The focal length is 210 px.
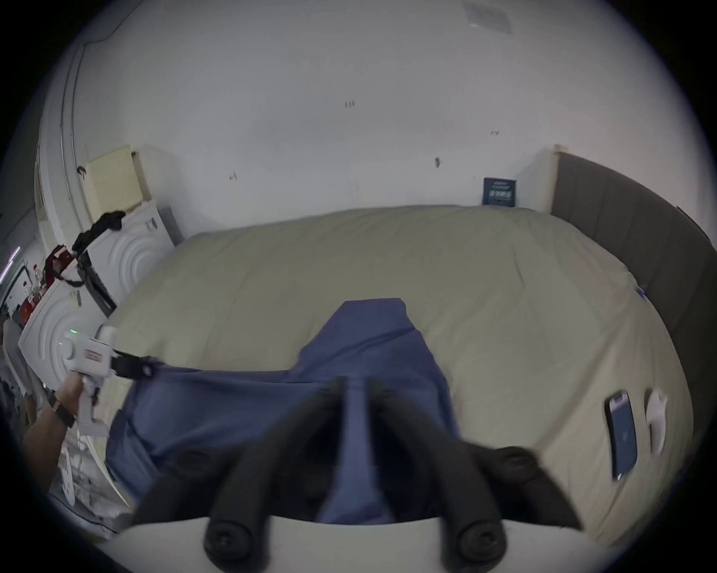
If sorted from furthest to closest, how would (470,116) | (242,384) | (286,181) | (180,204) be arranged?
(180,204) → (286,181) → (470,116) → (242,384)

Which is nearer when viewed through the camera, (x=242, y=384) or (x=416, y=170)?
(x=242, y=384)

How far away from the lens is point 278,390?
0.26m

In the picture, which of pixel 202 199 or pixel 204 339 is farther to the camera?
pixel 202 199

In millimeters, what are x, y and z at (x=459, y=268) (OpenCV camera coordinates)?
(226, -41, 444)

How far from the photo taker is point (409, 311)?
0.37 metres

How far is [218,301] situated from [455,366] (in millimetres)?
540

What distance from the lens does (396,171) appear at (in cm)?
81.0

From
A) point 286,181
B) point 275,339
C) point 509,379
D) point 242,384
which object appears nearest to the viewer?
point 509,379

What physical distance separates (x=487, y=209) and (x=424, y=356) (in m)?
0.76

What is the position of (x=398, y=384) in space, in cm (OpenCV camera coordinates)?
(5.1, 12.7, 25.5)

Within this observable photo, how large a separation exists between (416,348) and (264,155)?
1009 millimetres

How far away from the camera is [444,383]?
0.25 m

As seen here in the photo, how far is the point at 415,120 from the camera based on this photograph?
66.3cm

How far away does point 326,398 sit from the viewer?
0.09m

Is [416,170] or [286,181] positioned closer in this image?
[416,170]

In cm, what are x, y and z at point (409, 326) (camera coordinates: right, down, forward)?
(8.0, 6.2, 32.7)

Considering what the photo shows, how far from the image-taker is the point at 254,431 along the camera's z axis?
0.22 m

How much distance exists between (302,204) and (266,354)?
2.640ft

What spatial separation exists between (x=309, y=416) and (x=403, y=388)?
0.687ft

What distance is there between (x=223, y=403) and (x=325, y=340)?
19.9 centimetres

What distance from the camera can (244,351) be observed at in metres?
0.34

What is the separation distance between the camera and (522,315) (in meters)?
0.31
